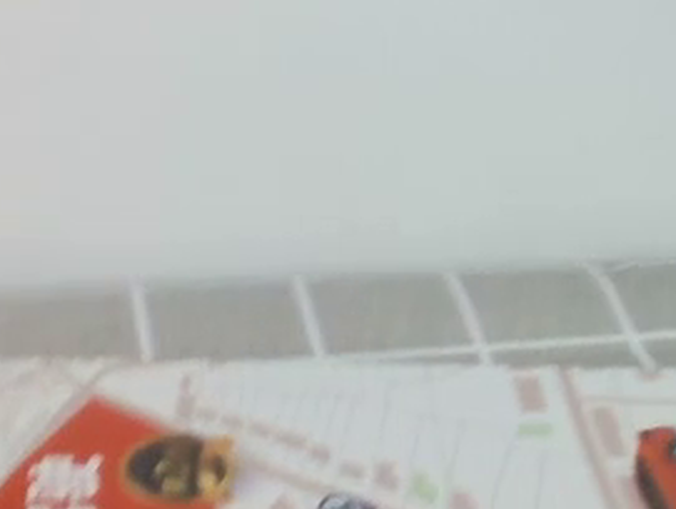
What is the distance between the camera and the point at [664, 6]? 18.4 inches
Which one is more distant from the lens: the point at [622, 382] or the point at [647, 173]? The point at [647, 173]
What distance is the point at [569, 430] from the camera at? 15.9 inches
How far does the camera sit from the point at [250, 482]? 14.8 inches
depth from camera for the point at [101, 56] 17.3 inches
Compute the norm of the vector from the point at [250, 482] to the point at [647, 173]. 7.7 inches
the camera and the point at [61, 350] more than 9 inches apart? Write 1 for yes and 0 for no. 1
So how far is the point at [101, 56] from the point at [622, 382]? 6.9 inches
